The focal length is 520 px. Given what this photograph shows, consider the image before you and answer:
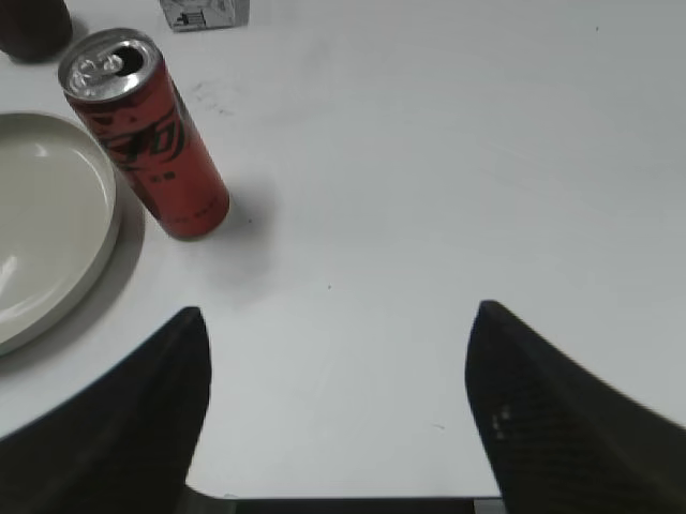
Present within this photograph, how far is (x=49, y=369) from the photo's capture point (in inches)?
13.54

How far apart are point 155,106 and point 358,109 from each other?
192 millimetres

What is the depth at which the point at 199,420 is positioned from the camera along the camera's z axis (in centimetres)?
11.4

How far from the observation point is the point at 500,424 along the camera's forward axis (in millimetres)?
103

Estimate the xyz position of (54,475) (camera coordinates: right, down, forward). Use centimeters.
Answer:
(-3.5, 2.8, 6.3)

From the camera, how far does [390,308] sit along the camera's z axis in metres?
0.34

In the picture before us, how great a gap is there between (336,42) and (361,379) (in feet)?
1.01

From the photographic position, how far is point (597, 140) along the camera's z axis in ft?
1.30

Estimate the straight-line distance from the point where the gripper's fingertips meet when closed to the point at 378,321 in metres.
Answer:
0.22

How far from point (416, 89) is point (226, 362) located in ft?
0.88

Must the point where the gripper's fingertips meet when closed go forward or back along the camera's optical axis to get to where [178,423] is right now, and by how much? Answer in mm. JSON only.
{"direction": "back", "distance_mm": 20}

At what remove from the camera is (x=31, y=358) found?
0.35 metres

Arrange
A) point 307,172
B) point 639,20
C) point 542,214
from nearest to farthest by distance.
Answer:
1. point 542,214
2. point 307,172
3. point 639,20

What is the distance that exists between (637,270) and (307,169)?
240mm

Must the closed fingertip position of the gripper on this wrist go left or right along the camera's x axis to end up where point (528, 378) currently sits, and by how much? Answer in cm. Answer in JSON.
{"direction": "right", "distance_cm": 3.2}

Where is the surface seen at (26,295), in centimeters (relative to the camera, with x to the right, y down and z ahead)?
(-22.2, 4.0, 36.9)

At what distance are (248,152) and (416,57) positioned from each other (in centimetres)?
17.1

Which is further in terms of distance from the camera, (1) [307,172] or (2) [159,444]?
(1) [307,172]

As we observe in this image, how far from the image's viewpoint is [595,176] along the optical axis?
0.38 meters

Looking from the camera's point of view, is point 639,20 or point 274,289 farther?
point 639,20

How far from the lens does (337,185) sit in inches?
15.67

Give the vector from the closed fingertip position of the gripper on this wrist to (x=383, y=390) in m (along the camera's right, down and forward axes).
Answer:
(0.024, 0.067, 0.197)

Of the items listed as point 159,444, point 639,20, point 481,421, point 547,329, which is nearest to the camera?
point 159,444

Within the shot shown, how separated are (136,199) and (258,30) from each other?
0.20 meters

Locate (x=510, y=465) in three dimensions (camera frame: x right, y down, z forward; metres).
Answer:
(0.031, 0.042, 0.098)

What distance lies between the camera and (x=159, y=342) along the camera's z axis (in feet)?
0.33
